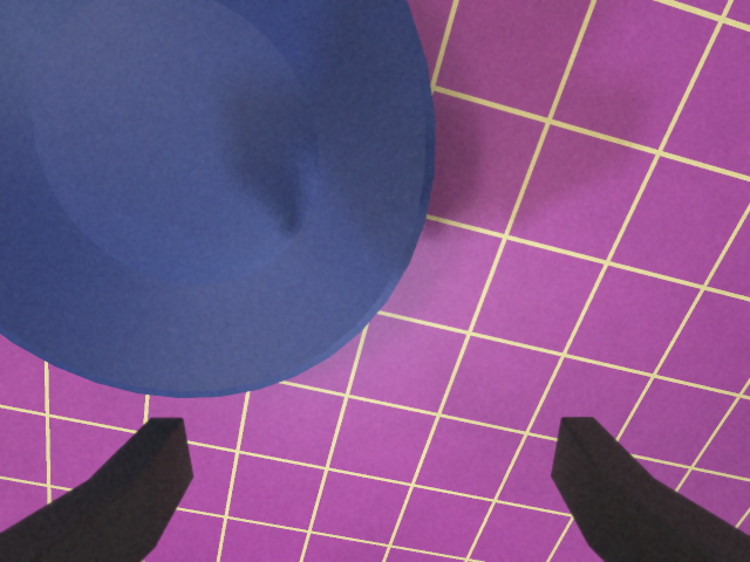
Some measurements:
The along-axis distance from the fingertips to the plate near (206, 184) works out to 81mm.
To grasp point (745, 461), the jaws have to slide right.
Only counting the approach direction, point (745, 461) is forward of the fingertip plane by 88mm.
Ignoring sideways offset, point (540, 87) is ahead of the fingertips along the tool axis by 85mm.
